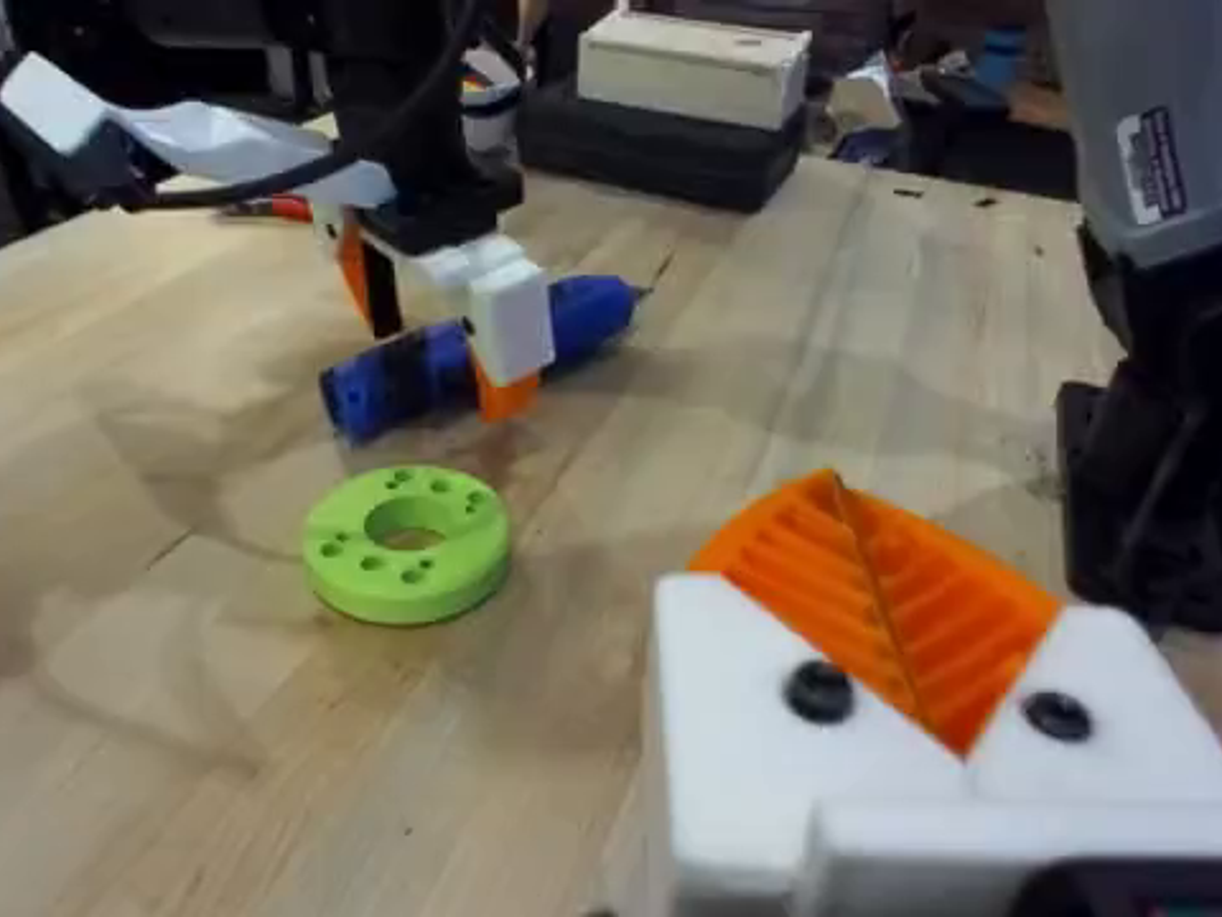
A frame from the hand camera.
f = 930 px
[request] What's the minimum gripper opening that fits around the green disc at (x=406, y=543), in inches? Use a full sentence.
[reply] From the image, the width of the green disc at (x=406, y=543) is estimated at 3.3 inches.
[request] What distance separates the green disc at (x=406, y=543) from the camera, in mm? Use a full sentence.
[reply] The estimated depth of the green disc at (x=406, y=543) from the camera is 416 millimetres.
